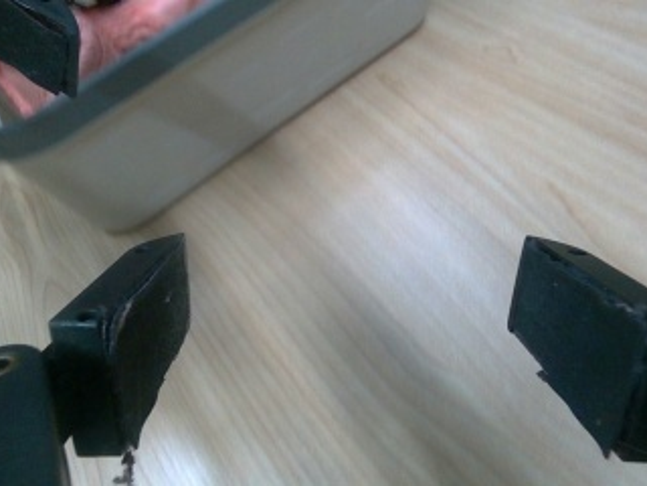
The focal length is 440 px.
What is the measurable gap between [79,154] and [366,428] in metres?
0.164

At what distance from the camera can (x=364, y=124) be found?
246 mm

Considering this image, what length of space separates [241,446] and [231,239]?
98 millimetres

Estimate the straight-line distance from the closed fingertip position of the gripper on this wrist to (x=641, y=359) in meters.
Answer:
0.064

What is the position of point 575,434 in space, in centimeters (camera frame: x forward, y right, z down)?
(15.6, 8.8, 6.7)

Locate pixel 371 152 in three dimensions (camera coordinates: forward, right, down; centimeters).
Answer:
(23.5, 2.5, -4.8)

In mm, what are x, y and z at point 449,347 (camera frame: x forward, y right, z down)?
(179, 51, 42)

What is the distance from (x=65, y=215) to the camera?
254 millimetres

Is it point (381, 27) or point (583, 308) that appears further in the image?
point (381, 27)

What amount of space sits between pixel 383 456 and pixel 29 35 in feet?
0.557

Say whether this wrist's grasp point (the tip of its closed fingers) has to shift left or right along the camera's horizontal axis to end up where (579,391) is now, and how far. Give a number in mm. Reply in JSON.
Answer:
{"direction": "right", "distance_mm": 40}

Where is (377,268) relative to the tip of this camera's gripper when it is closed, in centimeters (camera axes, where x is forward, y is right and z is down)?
(8.9, 2.0, 0.3)

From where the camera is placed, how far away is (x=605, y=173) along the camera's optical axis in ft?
0.673

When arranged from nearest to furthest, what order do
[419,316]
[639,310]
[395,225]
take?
[639,310] < [419,316] < [395,225]

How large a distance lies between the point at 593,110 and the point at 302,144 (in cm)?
14.9

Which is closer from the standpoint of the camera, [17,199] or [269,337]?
[269,337]

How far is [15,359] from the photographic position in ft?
0.196

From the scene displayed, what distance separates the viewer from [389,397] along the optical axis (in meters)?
0.173

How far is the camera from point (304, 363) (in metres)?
0.186

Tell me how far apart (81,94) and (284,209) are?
0.341 ft

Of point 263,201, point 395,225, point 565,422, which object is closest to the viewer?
point 565,422

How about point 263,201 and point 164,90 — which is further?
point 263,201

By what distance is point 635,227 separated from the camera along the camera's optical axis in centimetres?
19.0

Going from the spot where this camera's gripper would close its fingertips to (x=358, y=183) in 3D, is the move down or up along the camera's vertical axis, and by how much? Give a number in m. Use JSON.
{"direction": "up", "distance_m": 0.039}

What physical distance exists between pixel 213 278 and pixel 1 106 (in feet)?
0.519

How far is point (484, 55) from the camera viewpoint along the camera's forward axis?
10.07 inches

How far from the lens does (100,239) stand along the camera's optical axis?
0.787ft
